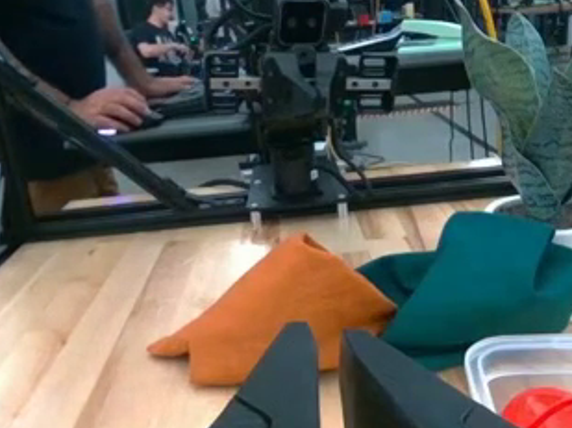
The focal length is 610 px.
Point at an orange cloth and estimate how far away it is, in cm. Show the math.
Pixel: (298, 288)
Endpoints: (206, 385), (352, 270)
Apparent span = sqrt((352 - 206)^2 + (385 - 270)^2) = 186 px
Physical span: about 13.2 cm
Depth = focal length * physical span / apparent span = 610 * 13.2 / 186 = 43.3 cm
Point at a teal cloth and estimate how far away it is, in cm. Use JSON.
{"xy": [500, 282], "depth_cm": 39.5}
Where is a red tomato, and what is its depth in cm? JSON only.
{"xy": [554, 414], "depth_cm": 28.5}
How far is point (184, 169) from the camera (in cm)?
114.6
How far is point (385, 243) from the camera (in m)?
0.66
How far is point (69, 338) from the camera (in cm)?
53.4
